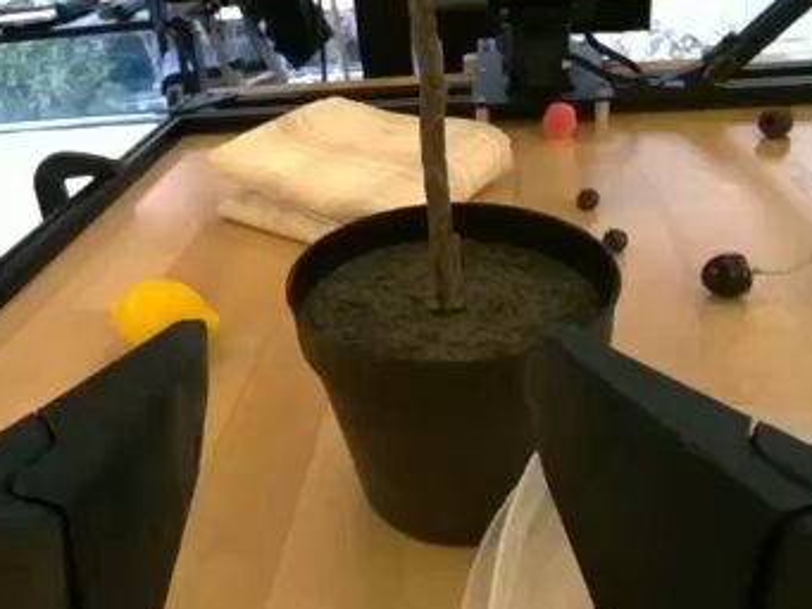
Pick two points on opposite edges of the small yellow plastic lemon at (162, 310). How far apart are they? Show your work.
Actual span ≈ 5.2 cm
Edge pixels: (113, 316), (208, 305)
Span in pixels = √((208 - 113)² + (316 - 305)²) = 96 px
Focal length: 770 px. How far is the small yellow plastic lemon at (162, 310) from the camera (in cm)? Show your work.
Distance = focal length · actual span / span in pixels = 770 · 5.2 / 96 = 41.7 cm
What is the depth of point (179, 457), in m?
0.089
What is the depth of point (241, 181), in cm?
58.1
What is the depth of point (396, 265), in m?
0.304
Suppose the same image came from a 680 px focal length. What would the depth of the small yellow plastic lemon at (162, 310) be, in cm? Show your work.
Distance = focal length · actual span / span in pixels = 680 · 5.2 / 96 = 36.8 cm
